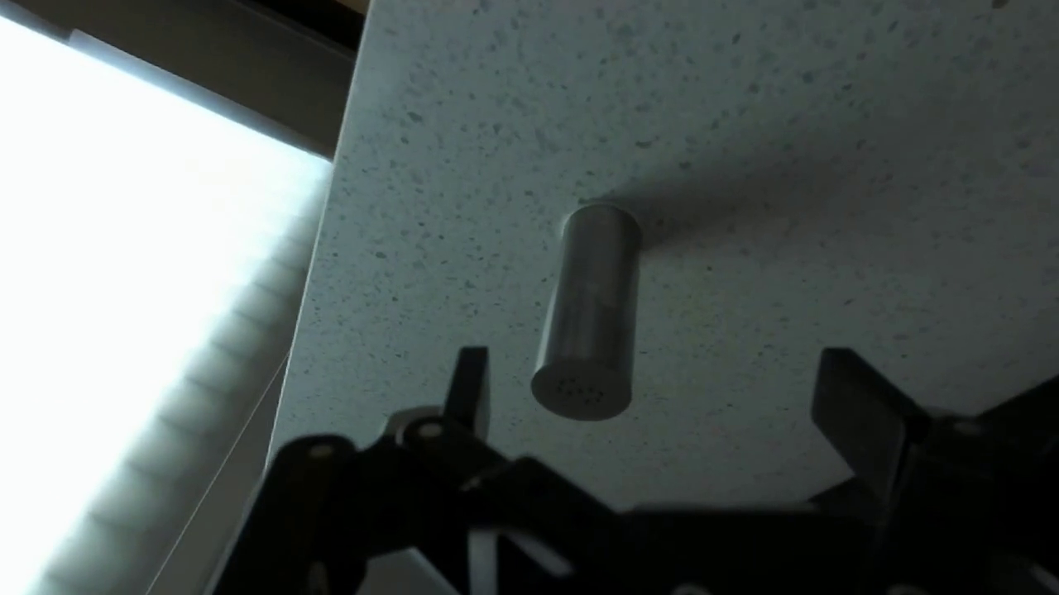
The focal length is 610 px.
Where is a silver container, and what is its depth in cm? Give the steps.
Pixel: (590, 307)
Edges: (550, 310), (635, 315)
Span in pixels = √((635 - 550)² + (315 - 310)²) = 85 px
Real span ≈ 2.9 cm
Distance from the camera = focal length · real span / span in pixels = 610 · 2.9 / 85 = 20.8 cm
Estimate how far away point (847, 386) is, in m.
0.142
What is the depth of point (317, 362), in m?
0.345
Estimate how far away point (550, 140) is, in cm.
22.1
